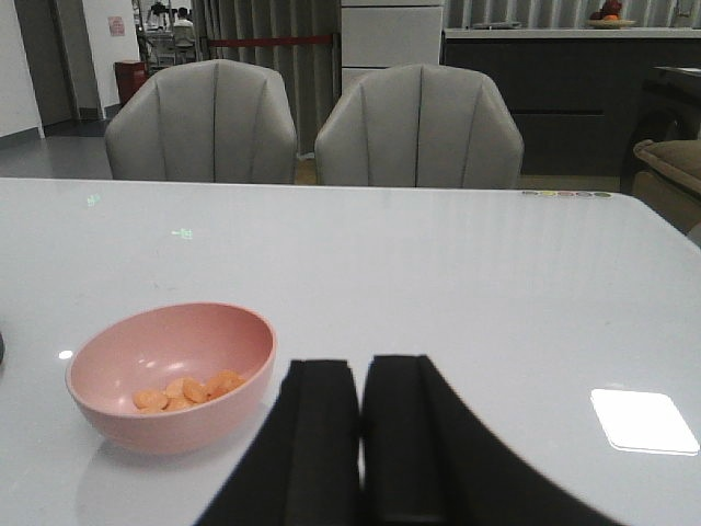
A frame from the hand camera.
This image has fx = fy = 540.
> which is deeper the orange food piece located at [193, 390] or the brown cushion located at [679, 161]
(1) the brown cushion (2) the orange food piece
(1) the brown cushion
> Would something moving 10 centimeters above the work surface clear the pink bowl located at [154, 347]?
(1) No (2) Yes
(2) Yes
